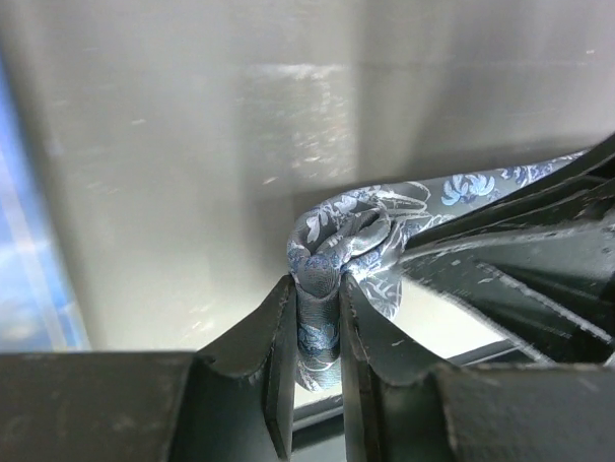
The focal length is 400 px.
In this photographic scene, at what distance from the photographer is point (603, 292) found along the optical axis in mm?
128

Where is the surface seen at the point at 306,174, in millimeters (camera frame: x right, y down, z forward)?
(0, -23, 163)

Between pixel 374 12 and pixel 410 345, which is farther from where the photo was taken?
pixel 374 12

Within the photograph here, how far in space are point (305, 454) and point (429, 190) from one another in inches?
7.45

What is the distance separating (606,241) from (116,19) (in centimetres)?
16.1

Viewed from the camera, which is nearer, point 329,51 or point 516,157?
point 329,51

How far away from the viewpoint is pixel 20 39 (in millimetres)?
112

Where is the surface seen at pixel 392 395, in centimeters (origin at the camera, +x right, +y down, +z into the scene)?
(1.0, 1.9, 4.5)

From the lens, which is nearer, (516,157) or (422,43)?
(422,43)

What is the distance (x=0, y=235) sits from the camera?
124 mm

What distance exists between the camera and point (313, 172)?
16.3 centimetres

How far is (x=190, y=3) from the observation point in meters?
0.12

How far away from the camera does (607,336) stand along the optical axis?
0.401 ft

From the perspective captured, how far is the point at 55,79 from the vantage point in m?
0.12

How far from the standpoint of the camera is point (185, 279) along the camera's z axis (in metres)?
0.17

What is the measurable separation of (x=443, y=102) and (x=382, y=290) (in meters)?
0.09

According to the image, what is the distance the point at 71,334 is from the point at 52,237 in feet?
0.13
